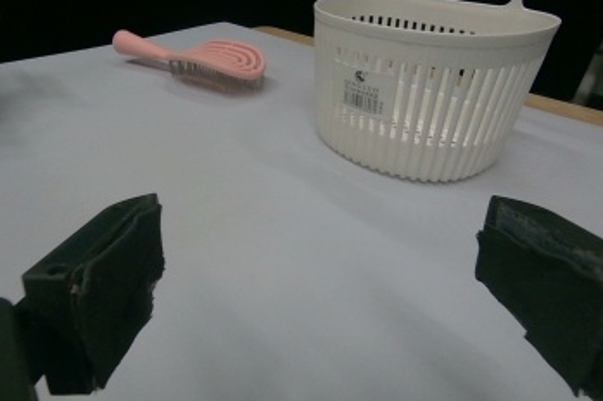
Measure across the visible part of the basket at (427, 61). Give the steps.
True size ≈ 14.2 cm
Edge pixels: (315, 83), (531, 83)
Size in pixels = 531 − 315 = 216 px
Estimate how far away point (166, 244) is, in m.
0.218
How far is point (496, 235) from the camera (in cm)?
8.2
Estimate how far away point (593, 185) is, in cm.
26.1
